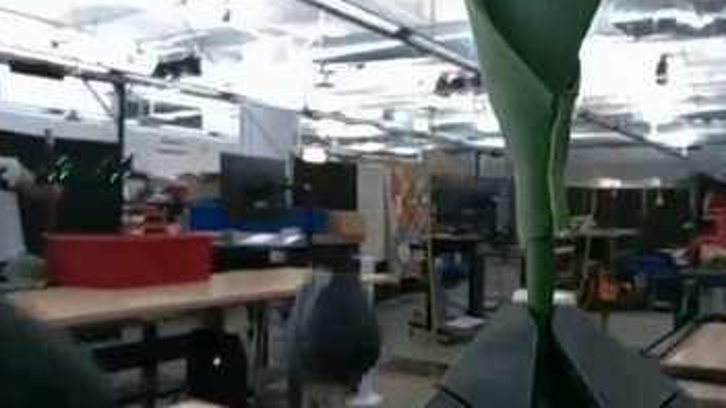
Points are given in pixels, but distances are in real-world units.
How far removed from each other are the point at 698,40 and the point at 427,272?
107.05 inches

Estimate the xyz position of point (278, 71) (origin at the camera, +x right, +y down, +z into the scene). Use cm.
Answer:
(-63.0, -102.9, 545.1)

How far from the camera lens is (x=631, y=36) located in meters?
4.843

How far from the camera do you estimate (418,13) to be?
506.3 centimetres

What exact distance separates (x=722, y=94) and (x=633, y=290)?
1.616m

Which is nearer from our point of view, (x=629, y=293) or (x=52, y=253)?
(x=52, y=253)

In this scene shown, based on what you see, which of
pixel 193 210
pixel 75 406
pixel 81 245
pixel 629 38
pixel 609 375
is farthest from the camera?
pixel 629 38

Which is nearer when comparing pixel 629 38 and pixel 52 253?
pixel 52 253

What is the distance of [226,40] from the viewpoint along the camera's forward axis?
5381 mm

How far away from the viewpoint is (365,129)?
18.307ft

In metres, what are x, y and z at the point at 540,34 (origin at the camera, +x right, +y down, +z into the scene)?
(0.025, -0.024, 0.091)

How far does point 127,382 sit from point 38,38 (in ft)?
10.030

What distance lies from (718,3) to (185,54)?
12.852 feet

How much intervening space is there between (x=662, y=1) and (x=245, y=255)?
327.9 cm

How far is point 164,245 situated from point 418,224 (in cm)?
272.6

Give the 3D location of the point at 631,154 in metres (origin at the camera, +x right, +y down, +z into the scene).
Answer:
(2.077, -0.389, 4.934)

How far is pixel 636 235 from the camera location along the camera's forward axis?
16.030 feet

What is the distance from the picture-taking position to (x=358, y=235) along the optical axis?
4966 millimetres

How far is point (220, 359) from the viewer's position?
3.157 metres

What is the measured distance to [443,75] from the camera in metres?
5.494

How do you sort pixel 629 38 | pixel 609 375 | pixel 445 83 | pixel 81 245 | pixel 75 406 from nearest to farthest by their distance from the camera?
pixel 609 375 → pixel 75 406 → pixel 81 245 → pixel 629 38 → pixel 445 83

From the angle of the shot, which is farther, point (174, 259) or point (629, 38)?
point (629, 38)

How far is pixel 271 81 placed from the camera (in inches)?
214.69
